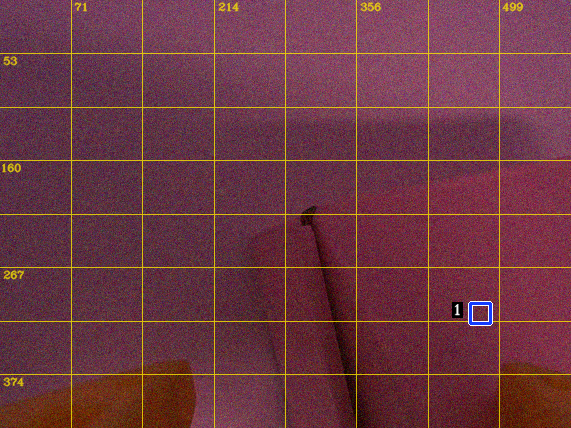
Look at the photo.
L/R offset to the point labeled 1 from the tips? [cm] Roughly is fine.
3 right
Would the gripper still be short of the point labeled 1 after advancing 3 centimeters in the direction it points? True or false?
false
